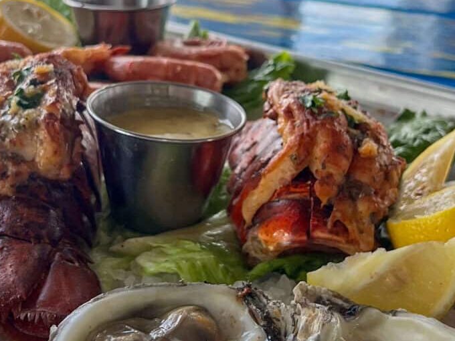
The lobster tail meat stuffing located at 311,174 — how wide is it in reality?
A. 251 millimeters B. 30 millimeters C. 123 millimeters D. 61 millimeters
D
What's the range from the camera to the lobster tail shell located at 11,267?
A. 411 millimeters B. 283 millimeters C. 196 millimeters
A
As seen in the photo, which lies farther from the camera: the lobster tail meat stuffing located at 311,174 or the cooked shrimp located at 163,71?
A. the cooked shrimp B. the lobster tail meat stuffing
A
